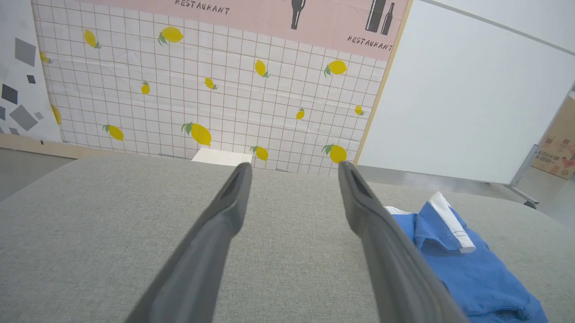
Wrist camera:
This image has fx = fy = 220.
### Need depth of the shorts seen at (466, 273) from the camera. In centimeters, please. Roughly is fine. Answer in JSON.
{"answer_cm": 23}

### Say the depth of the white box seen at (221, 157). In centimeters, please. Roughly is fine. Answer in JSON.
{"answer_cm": 89}

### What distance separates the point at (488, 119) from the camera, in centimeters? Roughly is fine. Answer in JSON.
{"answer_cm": 111}

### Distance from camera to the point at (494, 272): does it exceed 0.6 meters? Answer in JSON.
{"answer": false}

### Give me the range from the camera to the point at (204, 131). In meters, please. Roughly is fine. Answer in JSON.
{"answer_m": 0.89}

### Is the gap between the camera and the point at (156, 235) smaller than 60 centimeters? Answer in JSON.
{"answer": true}

